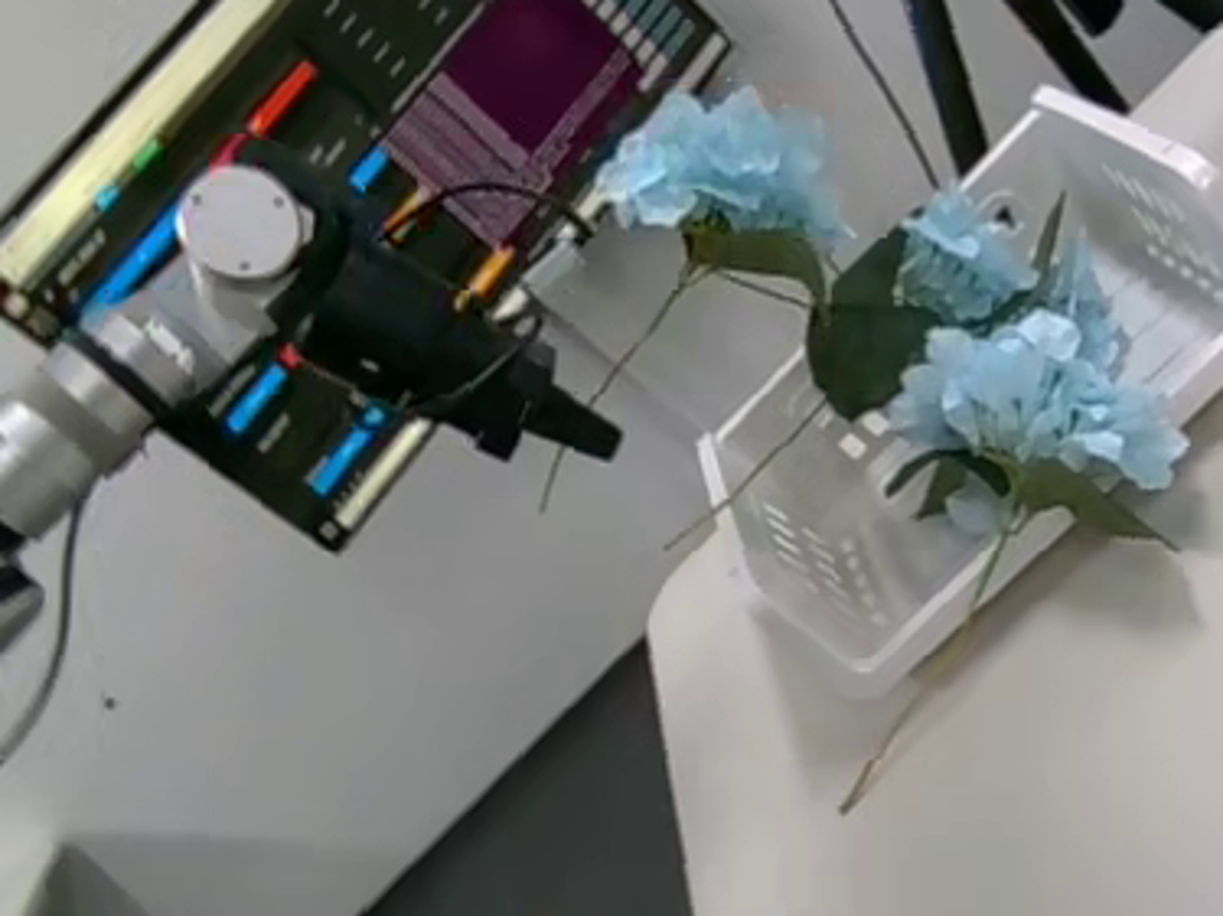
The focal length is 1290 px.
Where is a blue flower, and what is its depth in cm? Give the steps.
Position in the image: (960, 265)
Endpoints: (924, 301), (996, 229)
Size in pixels = √((996 − 924)² + (301 − 229)²) = 102 px
Actual size ≈ 6.3 cm
Depth = focal length × actual size / size in pixels = 1290 × 6.3 / 102 = 79.7 cm
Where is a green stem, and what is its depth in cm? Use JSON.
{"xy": [953, 650], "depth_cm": 80.6}
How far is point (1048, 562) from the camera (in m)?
0.790
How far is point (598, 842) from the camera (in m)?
2.545
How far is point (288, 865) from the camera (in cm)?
303.0
